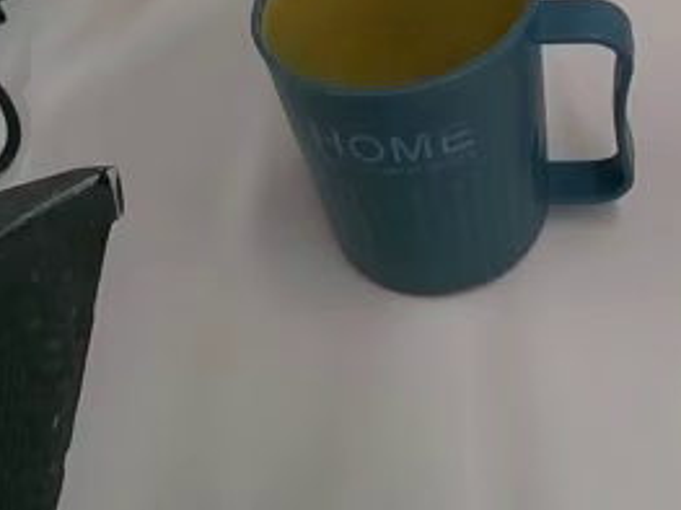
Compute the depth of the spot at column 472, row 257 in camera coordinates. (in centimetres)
30.5 centimetres

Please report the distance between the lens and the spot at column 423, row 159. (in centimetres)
26.4 centimetres

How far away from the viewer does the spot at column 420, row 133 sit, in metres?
0.256 metres

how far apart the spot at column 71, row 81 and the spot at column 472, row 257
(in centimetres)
20.6 centimetres

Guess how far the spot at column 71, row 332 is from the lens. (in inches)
3.7 inches

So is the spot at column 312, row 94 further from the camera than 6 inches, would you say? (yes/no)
Yes

